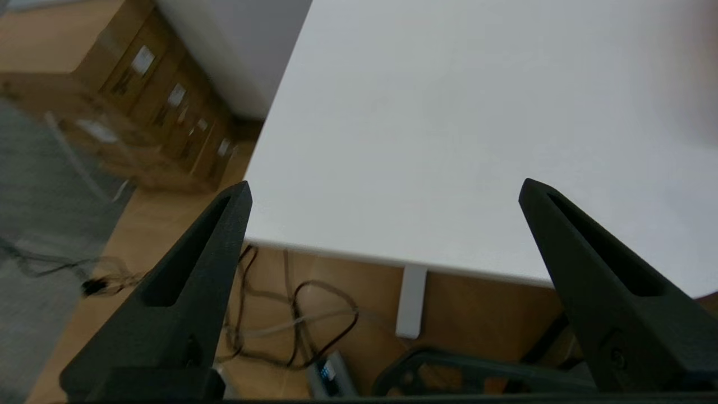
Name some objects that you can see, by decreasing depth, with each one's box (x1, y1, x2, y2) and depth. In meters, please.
black cable: [0, 237, 141, 297]; 1.251 m
cardboard box: [100, 11, 173, 113]; 0.943 m

